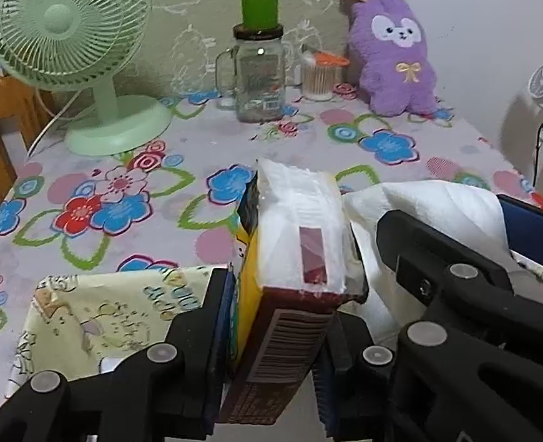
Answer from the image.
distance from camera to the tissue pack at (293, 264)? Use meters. 0.075m
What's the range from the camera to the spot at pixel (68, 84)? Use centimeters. 40.9cm
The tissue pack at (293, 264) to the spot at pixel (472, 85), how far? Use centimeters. 84.4cm
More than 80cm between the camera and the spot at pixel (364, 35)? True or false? false
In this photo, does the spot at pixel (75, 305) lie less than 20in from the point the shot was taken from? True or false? true
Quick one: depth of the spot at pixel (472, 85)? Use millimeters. 729mm
